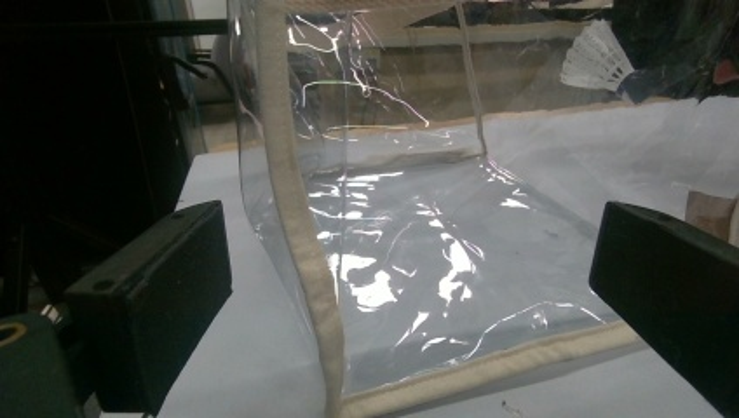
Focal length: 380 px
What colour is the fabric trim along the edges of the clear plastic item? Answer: The trim is beige.
For this image, determine the depth of pixel (x=107, y=396). I need it in inches. Answer: The distance from the camera to pixel (x=107, y=396) is 2.4 in.
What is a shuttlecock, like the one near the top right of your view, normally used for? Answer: Playing badminton.
Is it pixel (x=129, y=255) or pixel (x=412, y=154) that's farther from the camera? Answer: Between pixel (x=129, y=255) and pixel (x=412, y=154), the more distant from the lens is pixel (x=412, y=154).
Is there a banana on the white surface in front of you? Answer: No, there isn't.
Estimate depth: the bag at (x=410, y=229). I need it in inches. Answer: The bag at (x=410, y=229) is at a depth of 10.8 in.
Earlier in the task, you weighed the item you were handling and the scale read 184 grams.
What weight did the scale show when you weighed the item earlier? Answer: The scale showed 184 grams.
